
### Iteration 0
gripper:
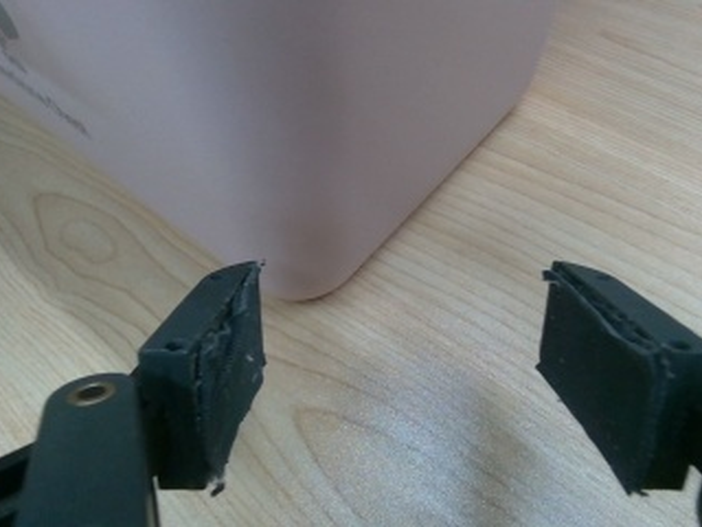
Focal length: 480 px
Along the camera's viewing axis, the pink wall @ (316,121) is 97 millimeters out.

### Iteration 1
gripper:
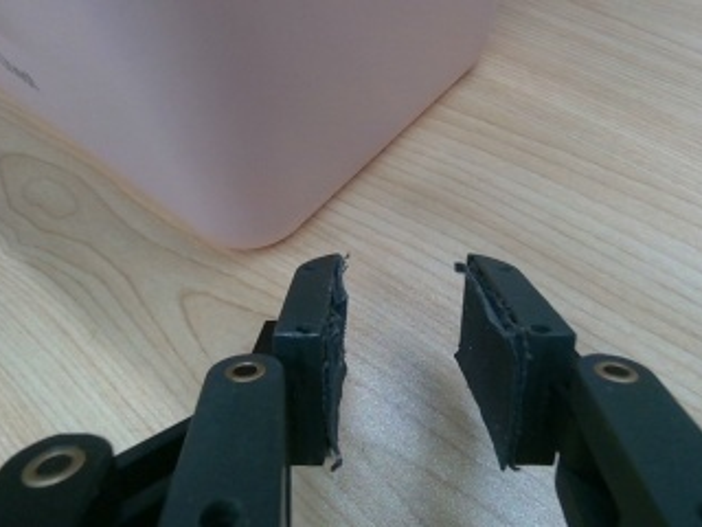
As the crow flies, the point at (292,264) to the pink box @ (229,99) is 58 millimeters.
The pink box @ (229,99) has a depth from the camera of 104 millimeters.
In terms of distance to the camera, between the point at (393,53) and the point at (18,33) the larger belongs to the point at (393,53).

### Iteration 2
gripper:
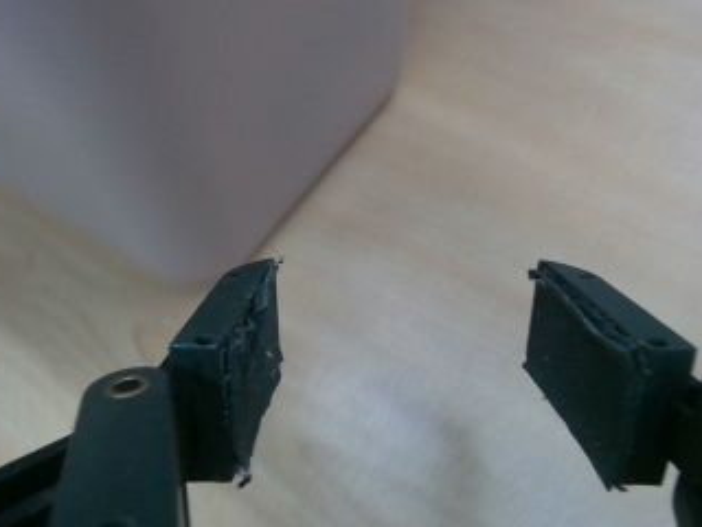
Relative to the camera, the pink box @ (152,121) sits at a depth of 116 millimeters.
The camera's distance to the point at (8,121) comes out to 135 millimeters.
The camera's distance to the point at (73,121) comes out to 114 millimeters.

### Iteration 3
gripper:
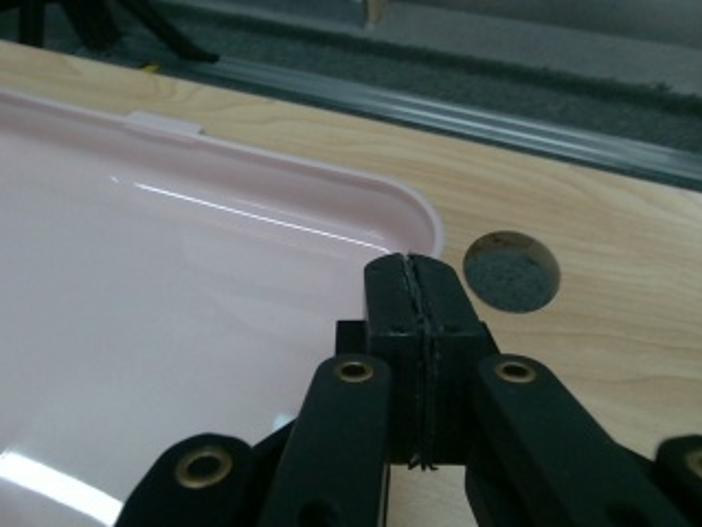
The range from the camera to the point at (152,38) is 1419 millimeters.
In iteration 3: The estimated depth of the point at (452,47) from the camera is 1299 millimeters.
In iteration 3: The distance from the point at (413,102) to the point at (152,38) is 823 millimeters.

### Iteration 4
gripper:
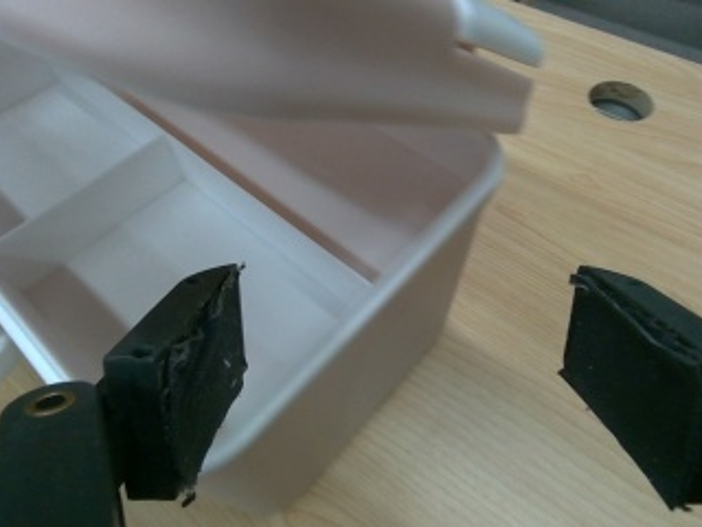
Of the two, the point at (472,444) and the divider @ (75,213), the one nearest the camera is the point at (472,444).
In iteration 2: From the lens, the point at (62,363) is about 155 millimeters away.
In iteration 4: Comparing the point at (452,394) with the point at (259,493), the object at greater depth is the point at (452,394).
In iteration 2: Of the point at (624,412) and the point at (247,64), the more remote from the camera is the point at (247,64).
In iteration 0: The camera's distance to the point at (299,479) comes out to 120 millimeters.
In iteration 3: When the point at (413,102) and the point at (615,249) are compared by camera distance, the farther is the point at (413,102).
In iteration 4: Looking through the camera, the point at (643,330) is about 73 millimeters away.
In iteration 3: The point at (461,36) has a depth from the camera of 1323 millimeters.
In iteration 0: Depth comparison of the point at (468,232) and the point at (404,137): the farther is the point at (468,232).
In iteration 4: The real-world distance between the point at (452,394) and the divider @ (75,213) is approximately 247 millimeters.
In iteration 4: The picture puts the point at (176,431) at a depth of 67 millimeters.
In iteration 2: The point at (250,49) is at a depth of 128 millimeters.
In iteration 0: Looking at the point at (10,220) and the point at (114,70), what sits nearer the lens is the point at (114,70).
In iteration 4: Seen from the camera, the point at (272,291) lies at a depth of 285 millimeters.
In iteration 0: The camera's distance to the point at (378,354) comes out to 138 millimeters.
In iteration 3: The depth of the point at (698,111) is 1104 millimeters.
